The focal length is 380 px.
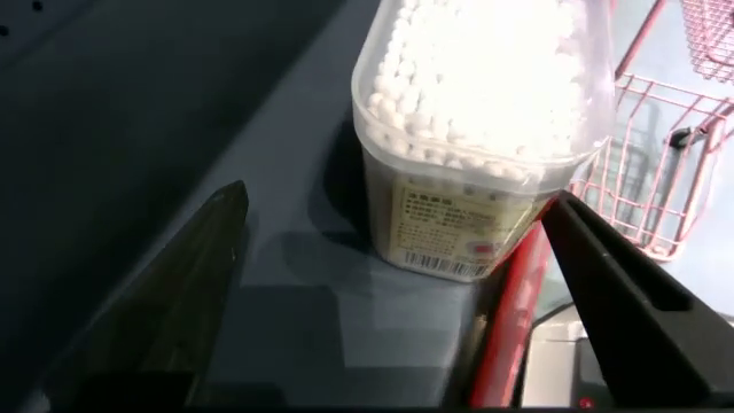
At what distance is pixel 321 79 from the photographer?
0.690 ft

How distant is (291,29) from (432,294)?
18.5 centimetres

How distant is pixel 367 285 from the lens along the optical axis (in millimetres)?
151

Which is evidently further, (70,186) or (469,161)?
(70,186)

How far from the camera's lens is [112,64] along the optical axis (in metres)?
0.233

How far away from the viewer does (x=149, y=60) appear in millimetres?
235

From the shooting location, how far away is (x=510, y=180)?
0.298 feet

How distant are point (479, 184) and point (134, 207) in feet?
0.551

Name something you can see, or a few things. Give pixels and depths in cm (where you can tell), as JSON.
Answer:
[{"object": "cart", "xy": [654, 161], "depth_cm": 116.2}, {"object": "cotton-swab tub", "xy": [482, 126]}]

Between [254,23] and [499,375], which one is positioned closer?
[499,375]

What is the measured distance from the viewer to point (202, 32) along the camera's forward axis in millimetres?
243

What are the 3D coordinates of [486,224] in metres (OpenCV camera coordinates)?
(0.035, 0.003, 0.108)

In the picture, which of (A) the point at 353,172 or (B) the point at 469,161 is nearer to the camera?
(B) the point at 469,161

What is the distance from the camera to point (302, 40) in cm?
22.8

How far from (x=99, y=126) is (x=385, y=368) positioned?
20.4cm

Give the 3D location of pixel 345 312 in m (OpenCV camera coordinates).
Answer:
(-0.007, 0.038, 0.147)

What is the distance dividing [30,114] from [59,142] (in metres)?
0.032

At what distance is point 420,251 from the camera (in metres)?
0.134
